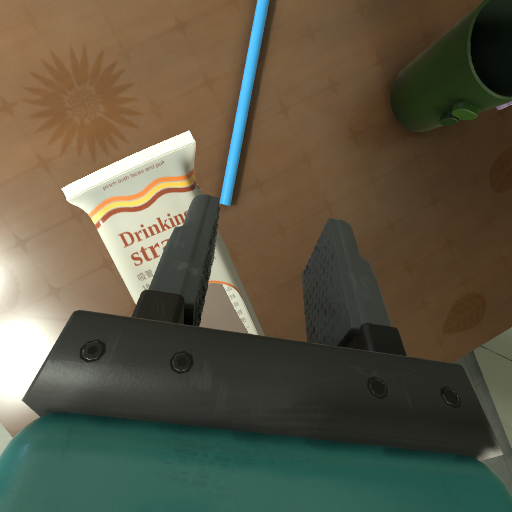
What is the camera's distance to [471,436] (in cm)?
6.1

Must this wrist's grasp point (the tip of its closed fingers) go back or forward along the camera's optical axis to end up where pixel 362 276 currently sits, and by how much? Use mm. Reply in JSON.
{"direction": "back", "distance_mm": 33}

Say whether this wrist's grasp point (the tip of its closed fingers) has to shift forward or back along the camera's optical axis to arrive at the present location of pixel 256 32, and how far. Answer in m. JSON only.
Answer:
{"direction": "forward", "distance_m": 0.139}

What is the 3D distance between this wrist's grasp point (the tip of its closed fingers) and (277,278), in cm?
18.8

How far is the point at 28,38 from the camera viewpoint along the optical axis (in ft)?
0.83

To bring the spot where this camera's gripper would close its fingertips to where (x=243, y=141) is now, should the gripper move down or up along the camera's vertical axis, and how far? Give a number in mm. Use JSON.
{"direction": "up", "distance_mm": 108}

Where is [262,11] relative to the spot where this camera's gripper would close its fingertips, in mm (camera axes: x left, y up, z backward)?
(-2, 219, -137)

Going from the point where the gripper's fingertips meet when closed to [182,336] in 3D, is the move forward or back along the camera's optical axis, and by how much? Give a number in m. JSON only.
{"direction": "back", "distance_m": 0.067}

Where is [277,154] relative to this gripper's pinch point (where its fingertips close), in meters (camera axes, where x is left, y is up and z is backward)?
(-0.018, 0.097, -0.167)

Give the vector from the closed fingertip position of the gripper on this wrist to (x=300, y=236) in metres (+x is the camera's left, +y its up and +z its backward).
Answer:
(-0.044, 0.014, -0.182)

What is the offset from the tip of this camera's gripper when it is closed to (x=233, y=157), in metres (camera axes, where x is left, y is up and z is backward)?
(0.026, 0.089, -0.150)

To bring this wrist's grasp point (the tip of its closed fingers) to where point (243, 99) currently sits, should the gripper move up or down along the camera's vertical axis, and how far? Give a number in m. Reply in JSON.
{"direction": "up", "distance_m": 0.142}

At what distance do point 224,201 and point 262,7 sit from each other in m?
0.18

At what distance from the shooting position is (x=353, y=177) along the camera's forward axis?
313mm

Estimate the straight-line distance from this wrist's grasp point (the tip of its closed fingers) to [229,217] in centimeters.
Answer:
17.4

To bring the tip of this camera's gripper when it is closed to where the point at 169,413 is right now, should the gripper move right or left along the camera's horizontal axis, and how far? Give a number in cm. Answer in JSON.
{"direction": "left", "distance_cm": 2.0}

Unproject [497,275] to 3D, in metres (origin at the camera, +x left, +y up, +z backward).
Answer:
(-0.297, -0.024, -0.356)

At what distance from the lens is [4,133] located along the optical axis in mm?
260
